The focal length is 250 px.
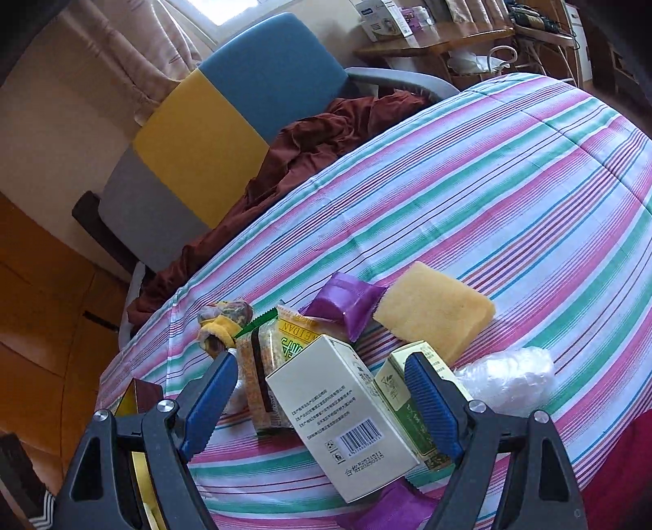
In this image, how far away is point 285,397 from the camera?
141 mm

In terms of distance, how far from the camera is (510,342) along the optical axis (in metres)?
0.137

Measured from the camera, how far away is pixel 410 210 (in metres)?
0.238

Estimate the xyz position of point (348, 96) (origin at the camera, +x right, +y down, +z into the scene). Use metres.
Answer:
(0.093, -0.631, 0.662)

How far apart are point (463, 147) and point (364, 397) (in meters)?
0.296

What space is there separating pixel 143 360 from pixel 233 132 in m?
0.722

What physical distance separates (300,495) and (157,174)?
99.6 cm

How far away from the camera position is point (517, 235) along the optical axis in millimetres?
164

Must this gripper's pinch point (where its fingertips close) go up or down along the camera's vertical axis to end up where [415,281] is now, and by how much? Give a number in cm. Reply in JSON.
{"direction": "up", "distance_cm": 4.0}

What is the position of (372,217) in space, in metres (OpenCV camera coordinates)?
(0.056, -0.074, 0.263)

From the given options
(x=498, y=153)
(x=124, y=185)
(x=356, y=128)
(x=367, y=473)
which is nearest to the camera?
(x=367, y=473)

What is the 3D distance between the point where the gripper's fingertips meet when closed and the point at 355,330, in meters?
0.065

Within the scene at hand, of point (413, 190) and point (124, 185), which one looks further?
point (124, 185)

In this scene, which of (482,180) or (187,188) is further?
(187,188)

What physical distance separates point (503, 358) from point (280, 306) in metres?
0.198

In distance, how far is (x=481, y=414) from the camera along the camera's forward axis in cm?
6.3

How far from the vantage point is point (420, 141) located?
277mm

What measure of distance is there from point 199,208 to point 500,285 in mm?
944

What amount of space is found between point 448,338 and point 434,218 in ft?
0.429

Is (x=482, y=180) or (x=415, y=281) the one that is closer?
(x=415, y=281)

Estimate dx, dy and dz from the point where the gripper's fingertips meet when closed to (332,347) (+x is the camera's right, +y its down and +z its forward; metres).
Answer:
(0.005, -0.001, 0.013)

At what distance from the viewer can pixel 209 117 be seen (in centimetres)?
63.3

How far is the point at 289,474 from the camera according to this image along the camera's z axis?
0.173 m

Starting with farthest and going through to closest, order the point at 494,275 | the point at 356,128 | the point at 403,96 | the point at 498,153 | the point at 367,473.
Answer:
the point at 356,128 → the point at 403,96 → the point at 498,153 → the point at 494,275 → the point at 367,473

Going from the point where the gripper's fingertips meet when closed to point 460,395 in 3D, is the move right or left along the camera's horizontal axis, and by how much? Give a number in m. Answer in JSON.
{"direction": "right", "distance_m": 0.050}

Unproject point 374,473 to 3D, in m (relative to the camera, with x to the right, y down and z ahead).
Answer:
(0.029, 0.100, 0.105)

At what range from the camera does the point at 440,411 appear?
73mm
